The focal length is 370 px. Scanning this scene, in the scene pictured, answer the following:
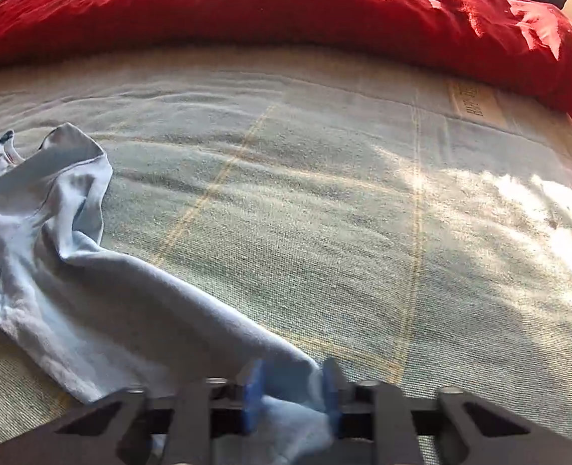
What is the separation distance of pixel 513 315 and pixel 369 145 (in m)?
0.210

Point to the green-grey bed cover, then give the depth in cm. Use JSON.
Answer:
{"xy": [406, 215], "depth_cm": 27.9}

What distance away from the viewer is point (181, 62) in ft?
1.767

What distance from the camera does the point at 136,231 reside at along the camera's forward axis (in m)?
0.253

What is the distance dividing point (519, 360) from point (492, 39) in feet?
1.736

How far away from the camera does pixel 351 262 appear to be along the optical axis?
24.1cm

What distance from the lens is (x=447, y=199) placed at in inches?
11.78

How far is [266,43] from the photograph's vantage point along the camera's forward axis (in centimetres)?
58.7

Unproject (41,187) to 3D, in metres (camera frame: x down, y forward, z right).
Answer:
(-0.048, 0.287, -0.221)

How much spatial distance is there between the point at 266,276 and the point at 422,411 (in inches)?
6.19

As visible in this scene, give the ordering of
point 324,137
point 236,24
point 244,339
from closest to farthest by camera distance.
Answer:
1. point 244,339
2. point 324,137
3. point 236,24

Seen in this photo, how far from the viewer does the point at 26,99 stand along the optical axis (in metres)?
0.520

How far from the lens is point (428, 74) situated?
0.527m

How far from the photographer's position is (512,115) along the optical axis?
0.461 metres

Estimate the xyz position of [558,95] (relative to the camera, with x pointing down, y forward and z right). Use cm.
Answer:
(-25.6, 49.2, 46.5)

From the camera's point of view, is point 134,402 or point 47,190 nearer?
point 134,402

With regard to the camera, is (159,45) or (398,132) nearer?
(398,132)

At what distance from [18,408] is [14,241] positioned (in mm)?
133
